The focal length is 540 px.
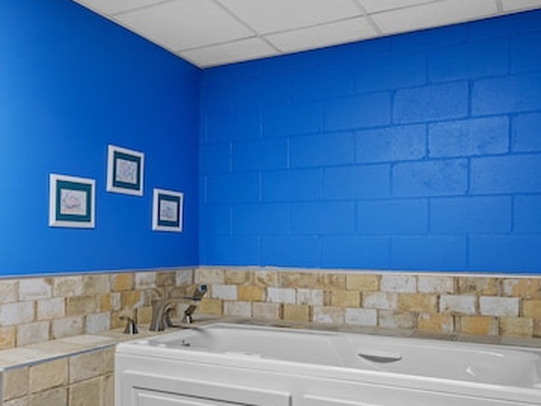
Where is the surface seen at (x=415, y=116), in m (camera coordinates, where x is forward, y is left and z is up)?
(3.20, -0.81, 0.48)

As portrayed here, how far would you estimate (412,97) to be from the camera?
3.21 metres

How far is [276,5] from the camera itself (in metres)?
2.87

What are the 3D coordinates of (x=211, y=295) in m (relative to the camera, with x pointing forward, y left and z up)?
(3.64, 0.40, -0.63)

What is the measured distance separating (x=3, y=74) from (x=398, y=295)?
2.30m

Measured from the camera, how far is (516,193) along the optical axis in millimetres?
2955

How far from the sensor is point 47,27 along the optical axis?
2568 millimetres

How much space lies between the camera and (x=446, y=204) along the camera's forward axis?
3.09m

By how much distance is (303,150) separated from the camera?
3481 mm

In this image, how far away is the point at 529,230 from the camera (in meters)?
2.91

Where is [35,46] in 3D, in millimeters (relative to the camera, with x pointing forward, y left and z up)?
(2488, 1085, 720)

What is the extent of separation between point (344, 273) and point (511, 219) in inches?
37.0

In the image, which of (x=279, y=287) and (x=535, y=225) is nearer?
(x=535, y=225)

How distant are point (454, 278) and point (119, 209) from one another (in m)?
1.86

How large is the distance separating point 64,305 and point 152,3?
1.58m

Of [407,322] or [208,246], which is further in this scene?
[208,246]

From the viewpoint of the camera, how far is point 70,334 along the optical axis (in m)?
2.54

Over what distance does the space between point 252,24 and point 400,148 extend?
1.09m

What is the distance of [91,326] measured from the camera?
266cm

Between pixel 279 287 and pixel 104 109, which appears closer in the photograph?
pixel 104 109

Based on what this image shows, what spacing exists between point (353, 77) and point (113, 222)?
5.43 feet
